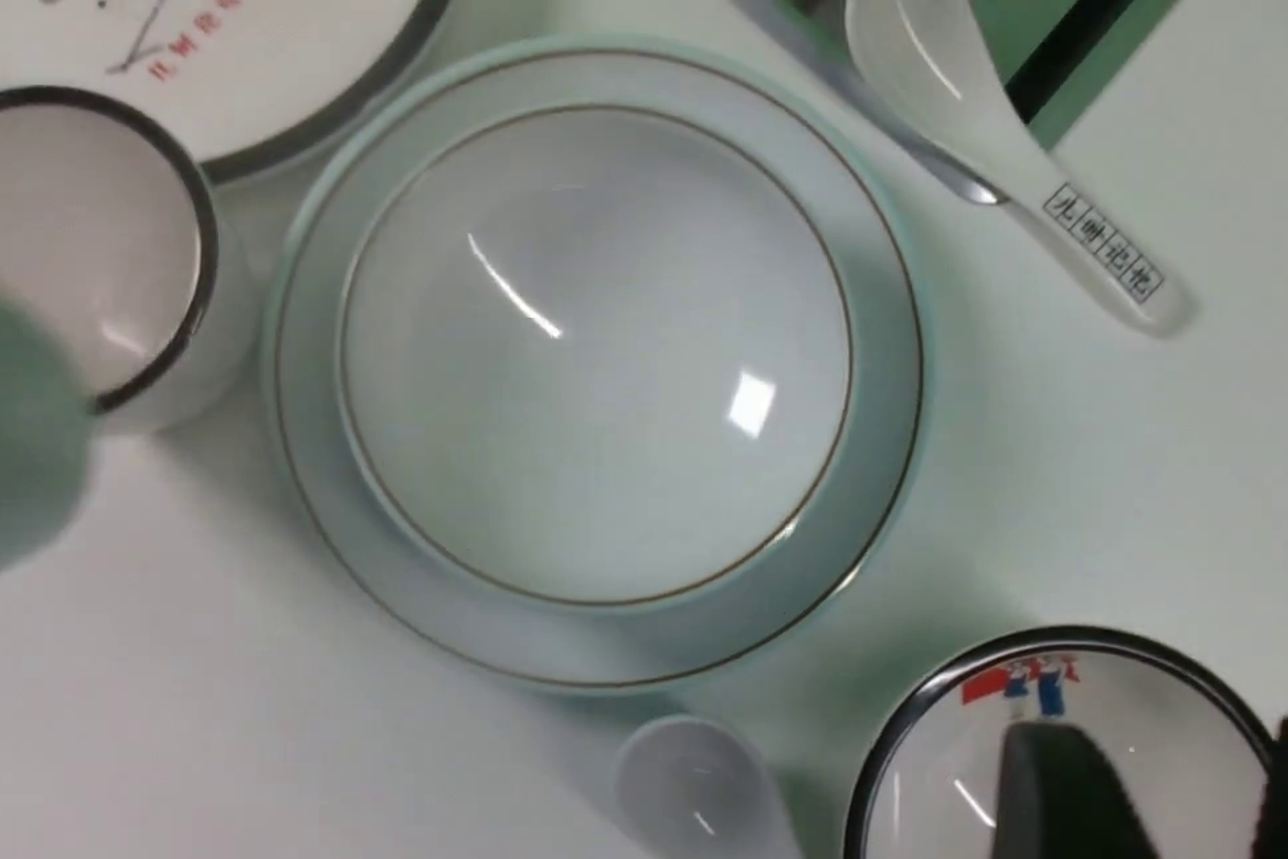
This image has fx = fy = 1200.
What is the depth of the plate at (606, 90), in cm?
32.2
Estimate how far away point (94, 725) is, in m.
0.33
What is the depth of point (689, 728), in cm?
33.4
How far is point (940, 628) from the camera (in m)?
0.34
